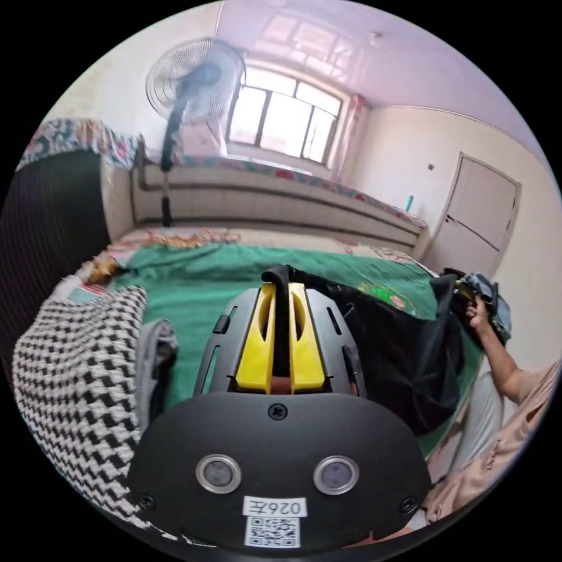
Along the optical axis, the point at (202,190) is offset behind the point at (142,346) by 0.9 m.
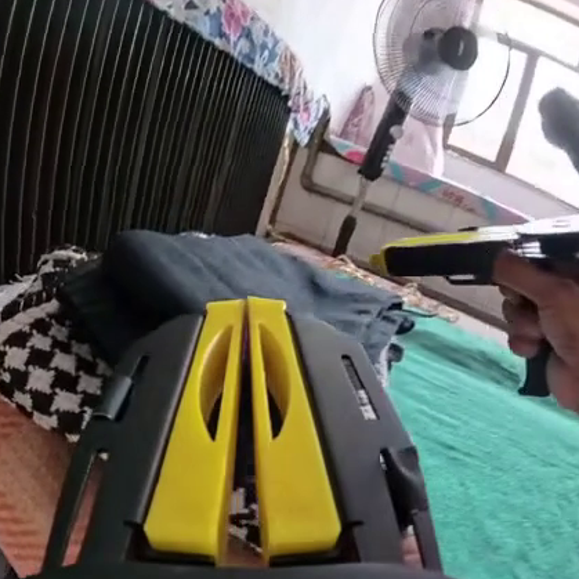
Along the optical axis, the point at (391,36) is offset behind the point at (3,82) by 0.8 m.
